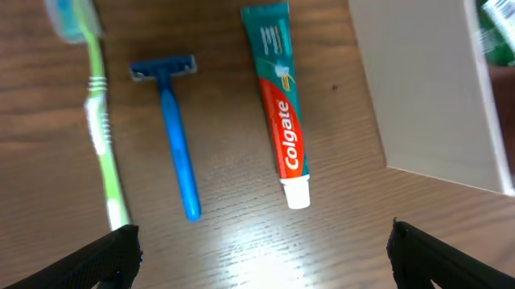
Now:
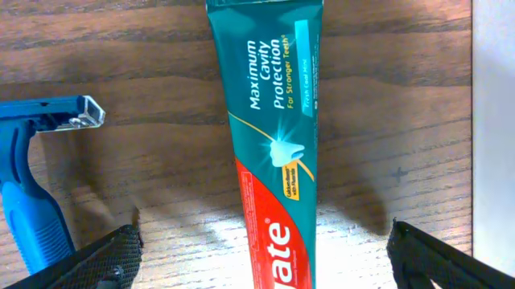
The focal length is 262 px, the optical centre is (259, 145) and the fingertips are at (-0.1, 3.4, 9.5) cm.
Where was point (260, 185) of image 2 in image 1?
[272, 85]
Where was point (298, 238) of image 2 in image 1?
[292, 107]
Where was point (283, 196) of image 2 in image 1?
[283, 89]
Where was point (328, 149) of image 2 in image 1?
[299, 78]
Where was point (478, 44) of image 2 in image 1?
[356, 27]
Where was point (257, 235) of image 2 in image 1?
[273, 109]
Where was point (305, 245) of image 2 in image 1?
[295, 111]
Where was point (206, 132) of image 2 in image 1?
[242, 73]
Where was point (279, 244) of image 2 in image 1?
[284, 111]
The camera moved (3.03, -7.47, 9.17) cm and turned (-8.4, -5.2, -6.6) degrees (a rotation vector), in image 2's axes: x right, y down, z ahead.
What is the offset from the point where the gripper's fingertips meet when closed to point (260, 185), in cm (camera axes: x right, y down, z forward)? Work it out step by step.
Same point in image 1: (272, 85)
Lens distortion: small
With the camera's turn undone = (272, 85) rotated by (8.4, 5.2, 6.6) degrees = (307, 46)
Disparity in y = 46 - 185 = -139 px
Pixels from centre = 46 - 145 = -99 px
Depth = (focal length * move down - pixels from centre * move ahead) / disparity = (262 * (-7.47) - (-99) * 9.17) / (-139) = (-1957.14 - (-907.83)) / (-139) = -1049.31 / (-139) = 7.5 cm
Right of the camera = (x - centre x) * depth / focal length = (260 - 259) * 7.5 / 262 = 0.0 cm
Down from the camera = (y - centre y) * depth / focal length = (185 - 145) * 7.5 / 262 = 1.1 cm
Offset = (right, down, depth) - fingertips = (0.0, 1.1, 7.5) - (-0.1, 3.4, 9.5) = (0.1, -2.3, -2.0) cm
Is that point where the fingertips would close? no
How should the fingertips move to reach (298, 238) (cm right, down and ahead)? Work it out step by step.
Same point in image 1: (292, 107)
Lens distortion: small
With the camera's turn undone = (292, 107) rotated by (8.4, 5.2, 6.6) degrees = (325, 71)
Disparity in y = 71 - 238 = -167 px
Pixels from centre = 71 - 145 = -74 px
Depth = (focal length * move down - pixels from centre * move ahead) / disparity = (262 * (-7.47) - (-74) * 9.17) / (-167) = (-1957.14 - (-678.58)) / (-167) = -1278.56 / (-167) = 7.7 cm
Right of the camera = (x - centre x) * depth / focal length = (298 - 259) * 7.7 / 262 = 1.1 cm
Down from the camera = (y - centre y) * depth / focal length = (238 - 145) * 7.7 / 262 = 2.7 cm
Offset = (right, down, depth) - fingertips = (1.1, 2.7, 7.7) - (-0.1, 3.4, 9.5) = (1.2, -0.7, -1.8) cm
Is that point where the fingertips would close? maybe
